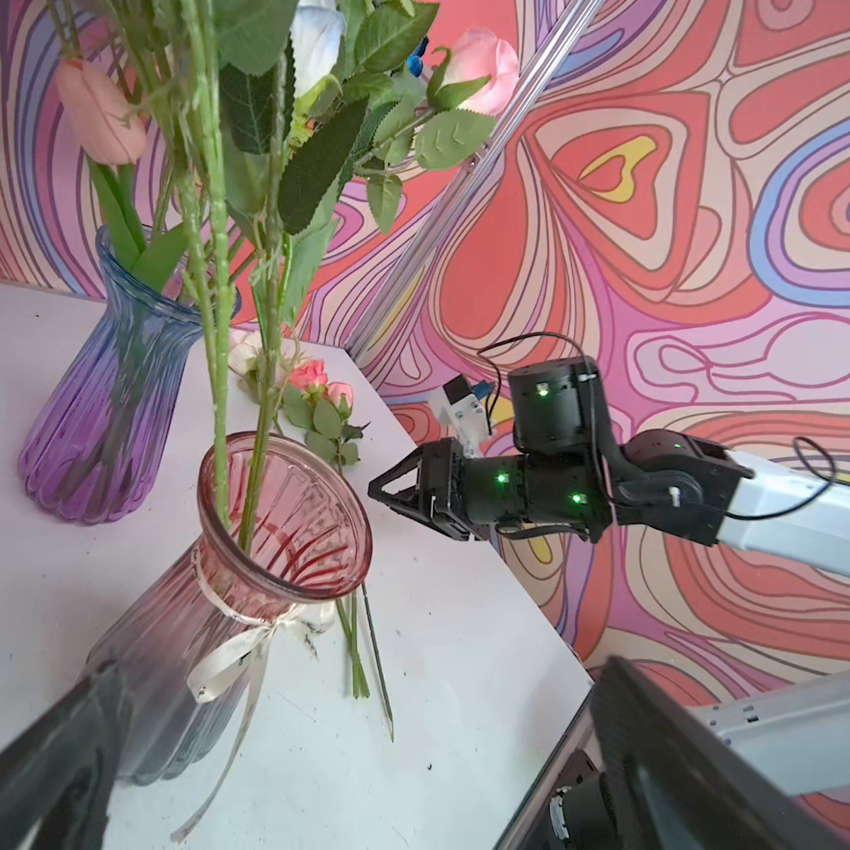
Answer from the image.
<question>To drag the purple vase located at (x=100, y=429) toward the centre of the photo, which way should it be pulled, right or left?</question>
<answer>right</answer>
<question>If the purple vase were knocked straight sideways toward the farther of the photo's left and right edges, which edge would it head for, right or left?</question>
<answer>right</answer>
